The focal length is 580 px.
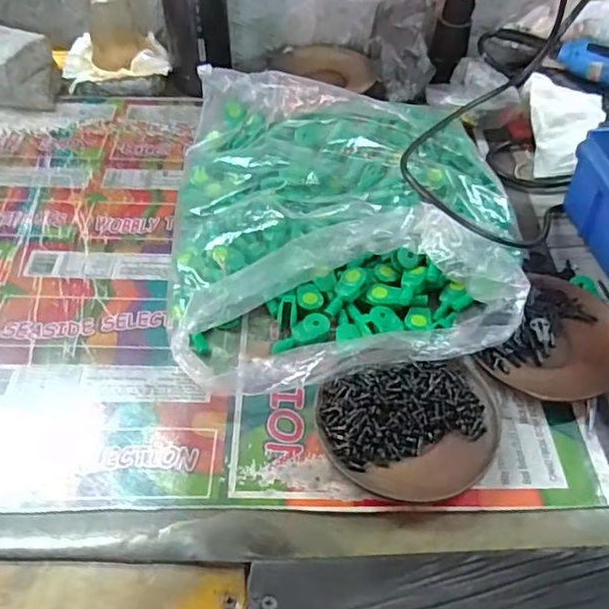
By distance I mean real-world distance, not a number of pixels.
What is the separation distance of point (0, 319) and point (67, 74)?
13.16 inches

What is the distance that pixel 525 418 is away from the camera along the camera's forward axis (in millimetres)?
384

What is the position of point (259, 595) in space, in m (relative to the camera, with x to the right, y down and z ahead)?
(-0.023, 0.151, 0.296)

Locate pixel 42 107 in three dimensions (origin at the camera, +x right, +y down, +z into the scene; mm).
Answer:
(-277, -208, 630)

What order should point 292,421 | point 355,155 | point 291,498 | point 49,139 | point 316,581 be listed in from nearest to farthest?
point 316,581 → point 291,498 → point 292,421 → point 355,155 → point 49,139

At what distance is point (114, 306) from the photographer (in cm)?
44.1

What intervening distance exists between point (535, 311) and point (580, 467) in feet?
0.400

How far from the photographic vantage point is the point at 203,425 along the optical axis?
1.222 ft

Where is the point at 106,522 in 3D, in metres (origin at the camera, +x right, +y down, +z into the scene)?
(-0.111, 0.123, 0.325)

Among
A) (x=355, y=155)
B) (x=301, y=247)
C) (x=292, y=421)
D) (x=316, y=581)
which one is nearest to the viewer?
(x=316, y=581)

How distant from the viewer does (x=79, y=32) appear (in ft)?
2.249

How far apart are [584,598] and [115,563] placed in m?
0.252

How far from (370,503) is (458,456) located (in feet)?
0.204

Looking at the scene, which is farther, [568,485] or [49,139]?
[49,139]

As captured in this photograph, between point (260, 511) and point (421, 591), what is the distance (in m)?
0.098

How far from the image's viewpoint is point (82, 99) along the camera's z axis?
641mm

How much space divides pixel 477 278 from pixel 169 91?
1.395 ft

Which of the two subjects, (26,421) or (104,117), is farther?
(104,117)

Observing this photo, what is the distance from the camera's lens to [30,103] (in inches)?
24.63

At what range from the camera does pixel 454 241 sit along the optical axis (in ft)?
1.424

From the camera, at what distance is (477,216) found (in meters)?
0.461

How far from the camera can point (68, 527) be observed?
12.72 inches
